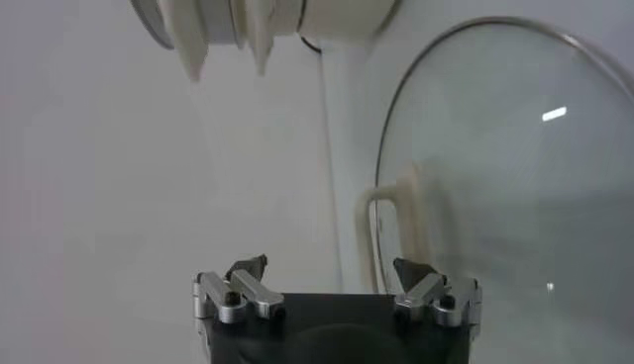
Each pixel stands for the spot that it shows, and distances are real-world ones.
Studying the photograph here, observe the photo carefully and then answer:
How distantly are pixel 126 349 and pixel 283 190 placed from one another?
0.371 meters

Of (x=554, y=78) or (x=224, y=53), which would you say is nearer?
(x=554, y=78)

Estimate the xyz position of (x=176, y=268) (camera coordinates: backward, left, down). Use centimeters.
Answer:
(-55.8, 24.4, 14.6)

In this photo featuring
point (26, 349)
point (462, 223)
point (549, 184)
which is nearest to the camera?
point (549, 184)

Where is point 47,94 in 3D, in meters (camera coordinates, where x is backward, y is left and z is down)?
(-0.571, 0.481, -0.157)

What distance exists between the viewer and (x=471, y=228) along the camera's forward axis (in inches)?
8.57

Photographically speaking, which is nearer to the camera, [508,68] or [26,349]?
[508,68]

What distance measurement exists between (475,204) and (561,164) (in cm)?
6.7

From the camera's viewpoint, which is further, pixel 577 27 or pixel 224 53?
pixel 224 53

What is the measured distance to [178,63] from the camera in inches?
23.81

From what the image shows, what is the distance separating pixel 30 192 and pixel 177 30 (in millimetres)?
512

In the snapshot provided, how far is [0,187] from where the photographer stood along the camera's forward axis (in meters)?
0.544

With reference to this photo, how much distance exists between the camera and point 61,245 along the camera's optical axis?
543 mm

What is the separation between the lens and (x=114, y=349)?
1.745ft

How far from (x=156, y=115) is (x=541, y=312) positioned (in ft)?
2.024

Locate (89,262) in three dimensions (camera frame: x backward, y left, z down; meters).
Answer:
(-0.544, 0.386, 0.134)

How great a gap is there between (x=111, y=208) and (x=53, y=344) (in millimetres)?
233

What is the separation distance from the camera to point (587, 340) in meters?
0.144

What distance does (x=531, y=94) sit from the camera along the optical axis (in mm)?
163

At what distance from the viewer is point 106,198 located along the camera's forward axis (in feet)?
1.836

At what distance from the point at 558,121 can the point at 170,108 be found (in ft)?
1.945

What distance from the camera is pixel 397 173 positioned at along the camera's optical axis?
1.049 ft

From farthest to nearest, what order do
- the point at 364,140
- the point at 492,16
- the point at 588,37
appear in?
the point at 364,140, the point at 492,16, the point at 588,37
